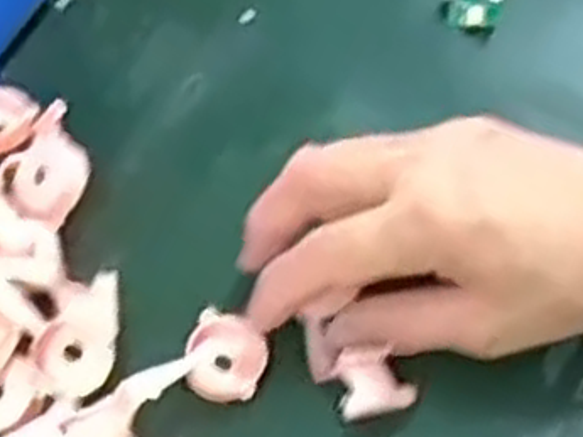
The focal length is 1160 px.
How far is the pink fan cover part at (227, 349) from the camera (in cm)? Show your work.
Edge pixels: (213, 307), (213, 403)
Physical span ≈ 3.5 cm
Span in the image = 403 − 307 = 96 px
Depth = focal length × physical span / span in the image = 1160 × 3.5 / 96 = 42.3 cm
